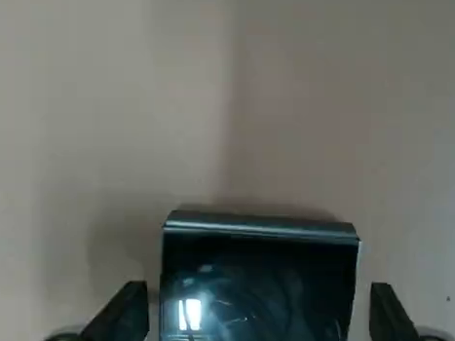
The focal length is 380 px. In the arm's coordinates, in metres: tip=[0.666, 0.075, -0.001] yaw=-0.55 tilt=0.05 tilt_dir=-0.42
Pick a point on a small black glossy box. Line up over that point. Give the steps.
Small black glossy box: pixel (252, 301)
Where the gripper would land: (261, 287)
Offset right in the picture ≈ -0.002 m
Offset up in the picture ≈ 0.006 m (measured in the arm's xy plane; from this camera angle, the point appears below the landing spot)
Picture right, in the arm's axes = (cos(yaw), sin(yaw)) = (cos(-0.55), sin(-0.55)) = (0.853, -0.523)
Picture up, in the arm's axes = (-sin(yaw), cos(yaw)) = (0.523, 0.853)
Move = offset right × picture right + offset up × picture up = -0.002 × (0.853, -0.523) + 0.006 × (0.523, 0.853) = (0.001, 0.006) m
New position = tip + move = (0.666, 0.075) + (0.001, 0.006) = (0.667, 0.081) m
Distance to move = √(0.001² + 0.006²) = 0.006 m
Lined up to begin with (within 0.02 m)? 0.006 < 0.02, so yes
